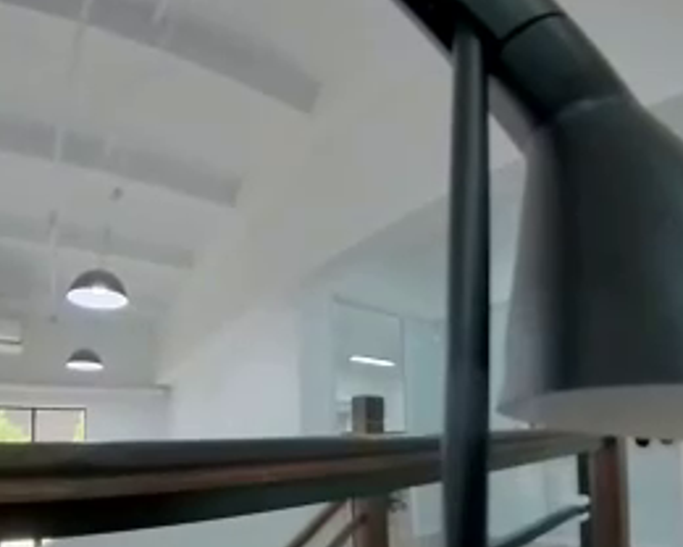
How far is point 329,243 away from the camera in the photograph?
285.1 centimetres

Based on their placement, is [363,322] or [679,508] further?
[363,322]

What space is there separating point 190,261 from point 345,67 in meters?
3.439

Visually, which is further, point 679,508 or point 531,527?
point 679,508

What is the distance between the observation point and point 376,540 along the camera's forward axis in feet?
6.297

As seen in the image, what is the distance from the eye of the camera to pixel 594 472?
3.379 ft

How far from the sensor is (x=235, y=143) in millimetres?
4106

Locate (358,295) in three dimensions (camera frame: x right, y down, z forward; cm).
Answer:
(17.1, 22.3, 419.9)

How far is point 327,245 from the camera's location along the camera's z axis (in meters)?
2.877

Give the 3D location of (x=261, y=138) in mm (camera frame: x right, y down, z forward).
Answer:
(-775, -1300, 4055)

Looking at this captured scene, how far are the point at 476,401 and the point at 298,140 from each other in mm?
3981

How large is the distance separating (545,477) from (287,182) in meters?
3.611

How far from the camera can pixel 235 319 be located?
4.148 m

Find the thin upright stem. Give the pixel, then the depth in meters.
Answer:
(466, 403), 0.092 meters

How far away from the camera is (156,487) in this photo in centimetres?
32.0

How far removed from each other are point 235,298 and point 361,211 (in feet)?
6.718

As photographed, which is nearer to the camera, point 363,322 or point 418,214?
point 418,214

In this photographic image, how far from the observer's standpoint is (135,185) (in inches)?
168.49
